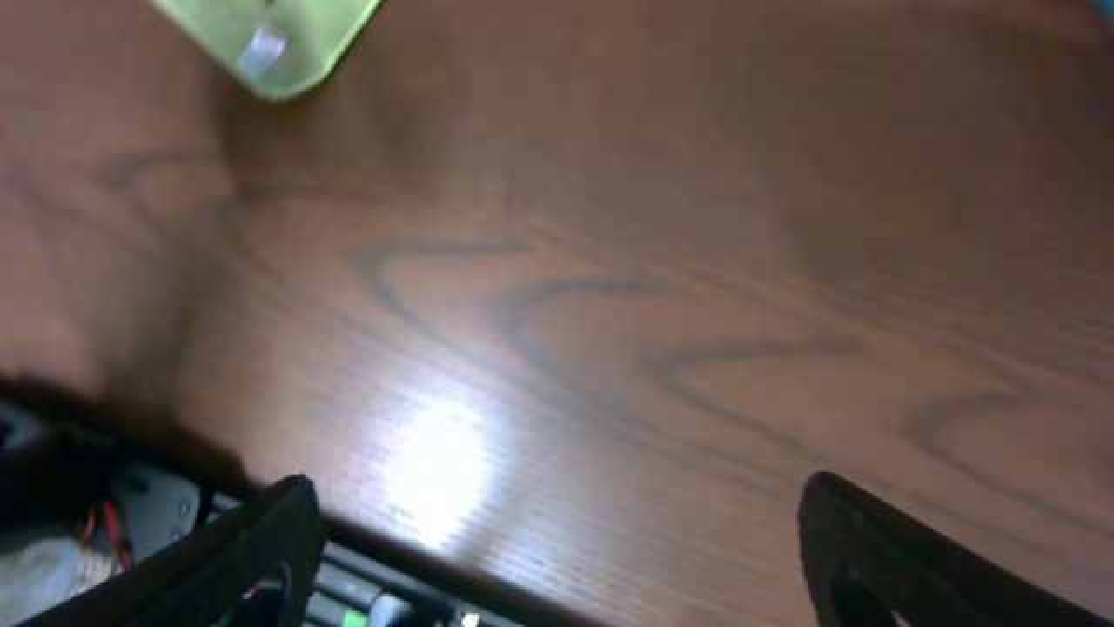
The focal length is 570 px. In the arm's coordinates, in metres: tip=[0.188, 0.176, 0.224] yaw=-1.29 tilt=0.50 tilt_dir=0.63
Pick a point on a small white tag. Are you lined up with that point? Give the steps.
Small white tag: pixel (265, 49)
Going straight down, the gripper lands at: (629, 386)
Gap right in the image: about -0.240 m
Gap up in the image: about 0.219 m
Image right, in the arm's axes = (cos(yaw), sin(yaw)) = (cos(-1.29), sin(-1.29)) = (0.277, -0.961)
Image up, in the arm's axes = (-sin(yaw), cos(yaw)) = (0.961, 0.277)
Move = gap right * image right + gap up * image up = -0.240 * (0.277, -0.961) + 0.219 * (0.961, 0.277) = (0.144, 0.291) m
New position = tip + move = (0.188, 0.176) + (0.144, 0.291) = (0.332, 0.467) m
Distance to move = sqrt(0.144^2 + 0.291^2) = 0.325 m
Lined up (within 0.02 m)? 0.325 >= 0.02, so no
